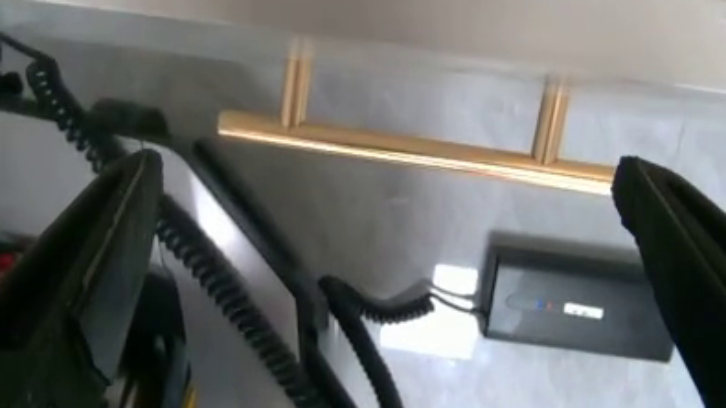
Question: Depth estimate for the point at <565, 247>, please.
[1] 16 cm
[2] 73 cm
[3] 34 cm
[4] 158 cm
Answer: [2]

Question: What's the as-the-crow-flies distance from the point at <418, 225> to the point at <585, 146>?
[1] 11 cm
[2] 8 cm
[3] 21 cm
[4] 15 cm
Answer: [3]

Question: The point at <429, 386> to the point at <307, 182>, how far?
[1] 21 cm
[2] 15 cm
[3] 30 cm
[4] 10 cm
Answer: [3]

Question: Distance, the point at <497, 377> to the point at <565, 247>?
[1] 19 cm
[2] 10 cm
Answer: [1]

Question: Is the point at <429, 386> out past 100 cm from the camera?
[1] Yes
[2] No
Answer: [2]

